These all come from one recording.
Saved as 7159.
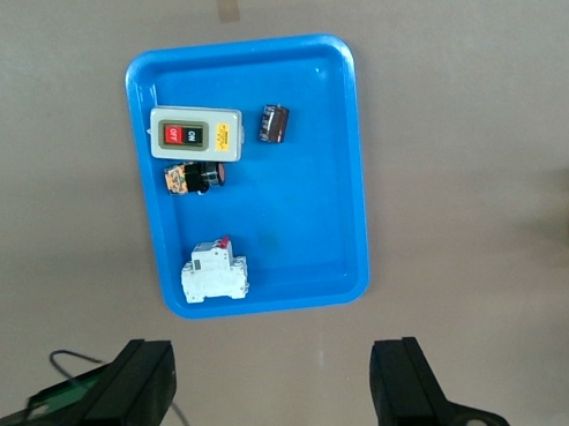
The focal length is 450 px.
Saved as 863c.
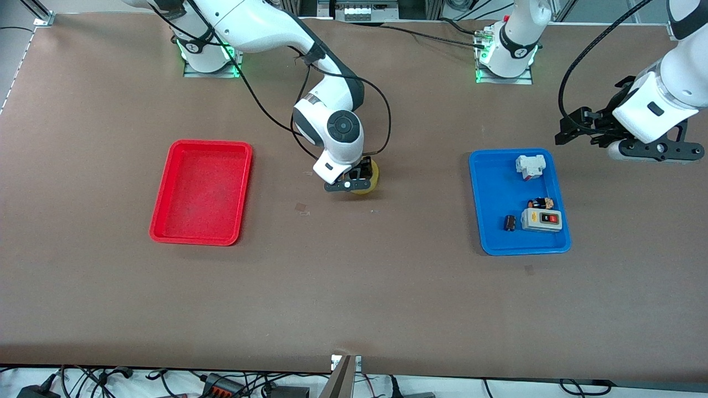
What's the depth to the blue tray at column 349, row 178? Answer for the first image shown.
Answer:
54.3 centimetres
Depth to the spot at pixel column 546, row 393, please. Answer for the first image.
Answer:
64.9 centimetres
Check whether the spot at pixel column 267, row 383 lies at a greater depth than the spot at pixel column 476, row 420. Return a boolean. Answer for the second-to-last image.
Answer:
True
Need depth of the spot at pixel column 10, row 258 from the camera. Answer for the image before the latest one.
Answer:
59.8 centimetres
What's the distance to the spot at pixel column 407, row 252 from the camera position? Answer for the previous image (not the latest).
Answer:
59.3 centimetres
